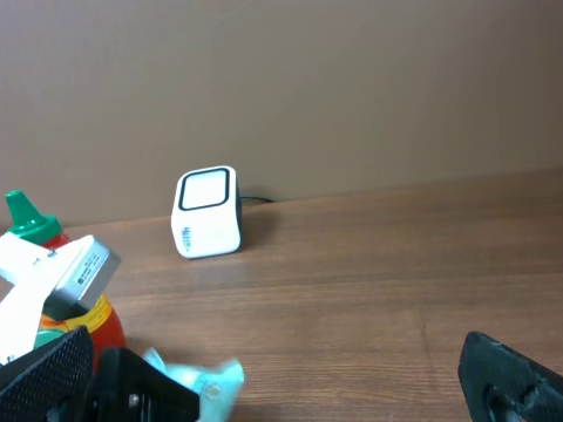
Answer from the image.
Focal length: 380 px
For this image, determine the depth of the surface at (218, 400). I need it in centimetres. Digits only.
29.2
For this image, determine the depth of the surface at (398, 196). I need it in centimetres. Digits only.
58.5
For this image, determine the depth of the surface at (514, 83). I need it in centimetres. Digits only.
53.2
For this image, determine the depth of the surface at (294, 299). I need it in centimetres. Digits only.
40.8
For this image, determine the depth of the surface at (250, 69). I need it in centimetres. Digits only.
55.6
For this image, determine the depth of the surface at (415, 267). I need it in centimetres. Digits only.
42.1
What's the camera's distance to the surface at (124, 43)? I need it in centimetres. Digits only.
55.6
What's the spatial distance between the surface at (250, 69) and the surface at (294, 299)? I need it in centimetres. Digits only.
34.2
